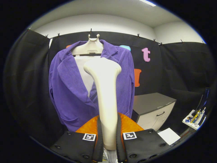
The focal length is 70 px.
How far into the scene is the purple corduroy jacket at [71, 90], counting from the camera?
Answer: Approx. 0.26 metres.
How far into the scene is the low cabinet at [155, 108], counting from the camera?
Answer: Approx. 0.42 metres.
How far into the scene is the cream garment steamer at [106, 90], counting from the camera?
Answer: Approx. 0.12 metres.
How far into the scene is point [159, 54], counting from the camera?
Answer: Approx. 1.12 metres.
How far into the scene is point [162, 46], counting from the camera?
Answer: Approx. 1.08 metres.
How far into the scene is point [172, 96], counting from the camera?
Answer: Approx. 0.99 metres.
